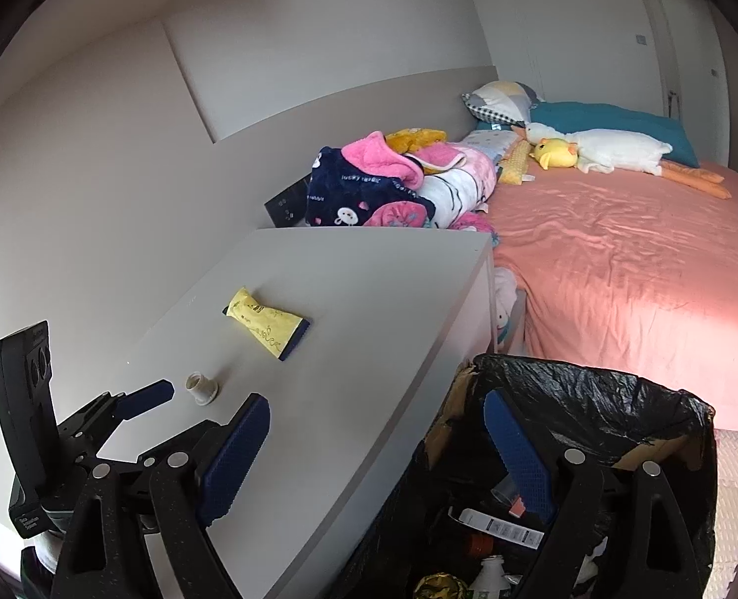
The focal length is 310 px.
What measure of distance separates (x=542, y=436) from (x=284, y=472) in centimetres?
18.9

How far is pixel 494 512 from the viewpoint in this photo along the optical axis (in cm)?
32.8

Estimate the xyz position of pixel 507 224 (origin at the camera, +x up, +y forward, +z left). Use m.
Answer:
(0.225, 0.812, -0.405)

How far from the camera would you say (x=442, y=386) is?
0.939ft

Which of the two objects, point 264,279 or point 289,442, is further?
point 264,279

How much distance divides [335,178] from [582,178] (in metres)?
0.997

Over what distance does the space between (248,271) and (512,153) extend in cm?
121.1

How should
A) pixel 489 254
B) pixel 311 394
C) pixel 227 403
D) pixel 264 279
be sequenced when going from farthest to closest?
pixel 264 279
pixel 489 254
pixel 227 403
pixel 311 394

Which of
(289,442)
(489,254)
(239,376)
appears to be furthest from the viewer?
(489,254)

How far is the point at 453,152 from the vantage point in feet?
2.527

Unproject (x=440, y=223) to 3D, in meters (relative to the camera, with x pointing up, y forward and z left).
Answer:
(0.175, 0.671, -0.162)

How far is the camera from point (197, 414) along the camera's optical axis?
268 mm

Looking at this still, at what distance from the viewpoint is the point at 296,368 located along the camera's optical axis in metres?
0.274

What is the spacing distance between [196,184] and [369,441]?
0.556 m

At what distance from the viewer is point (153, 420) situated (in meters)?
0.280

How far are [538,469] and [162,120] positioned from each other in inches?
26.45

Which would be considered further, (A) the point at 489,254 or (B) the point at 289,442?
(A) the point at 489,254

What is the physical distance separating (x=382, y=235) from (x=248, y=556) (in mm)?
390

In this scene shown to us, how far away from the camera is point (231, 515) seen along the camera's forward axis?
0.573 ft

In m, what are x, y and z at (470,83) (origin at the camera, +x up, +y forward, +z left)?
(1.351, 1.464, -0.613)

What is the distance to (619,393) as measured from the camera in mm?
231

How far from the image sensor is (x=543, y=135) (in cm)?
112.4

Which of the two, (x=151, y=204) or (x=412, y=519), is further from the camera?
(x=151, y=204)
